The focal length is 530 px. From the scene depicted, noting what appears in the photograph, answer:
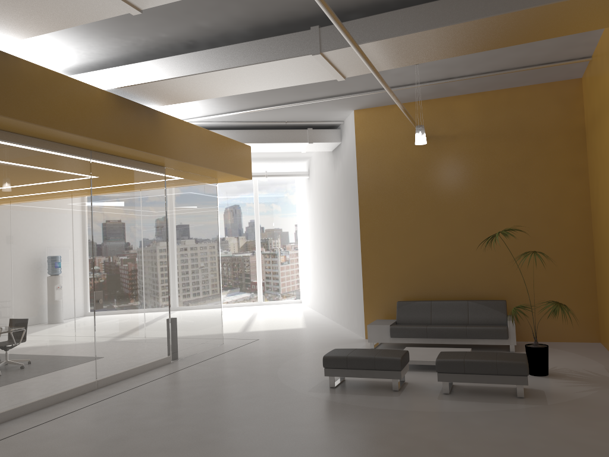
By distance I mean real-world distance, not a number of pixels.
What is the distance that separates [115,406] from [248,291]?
38.3 ft

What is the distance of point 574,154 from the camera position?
9.04m

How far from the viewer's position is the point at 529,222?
9.26 m

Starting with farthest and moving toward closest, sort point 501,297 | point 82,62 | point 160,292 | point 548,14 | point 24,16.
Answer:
point 501,297
point 160,292
point 82,62
point 548,14
point 24,16

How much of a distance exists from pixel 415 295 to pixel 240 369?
371 cm

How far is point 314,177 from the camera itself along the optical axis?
1487cm

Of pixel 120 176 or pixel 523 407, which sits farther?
pixel 120 176

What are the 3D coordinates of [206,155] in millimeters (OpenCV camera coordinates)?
(-1721, -1292, 9277)

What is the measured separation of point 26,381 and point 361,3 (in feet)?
19.1

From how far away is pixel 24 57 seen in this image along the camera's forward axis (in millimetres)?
7050

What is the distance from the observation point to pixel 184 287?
365 inches

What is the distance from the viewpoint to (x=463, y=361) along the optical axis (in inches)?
239

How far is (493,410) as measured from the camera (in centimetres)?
550

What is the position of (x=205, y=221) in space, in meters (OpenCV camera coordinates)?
(-1.89, -0.13, 10.05)

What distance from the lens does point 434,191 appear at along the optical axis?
9854mm

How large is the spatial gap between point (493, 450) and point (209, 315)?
6.52 meters

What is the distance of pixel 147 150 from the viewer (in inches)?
304

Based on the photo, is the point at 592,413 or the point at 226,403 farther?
the point at 226,403

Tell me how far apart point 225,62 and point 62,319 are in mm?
3842

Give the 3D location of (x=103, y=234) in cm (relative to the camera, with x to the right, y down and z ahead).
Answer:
(-286, 9, 748)

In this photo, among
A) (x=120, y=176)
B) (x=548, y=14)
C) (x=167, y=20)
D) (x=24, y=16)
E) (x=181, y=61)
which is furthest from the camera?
(x=120, y=176)

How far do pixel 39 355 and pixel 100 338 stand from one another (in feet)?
3.40

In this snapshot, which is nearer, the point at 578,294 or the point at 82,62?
the point at 82,62
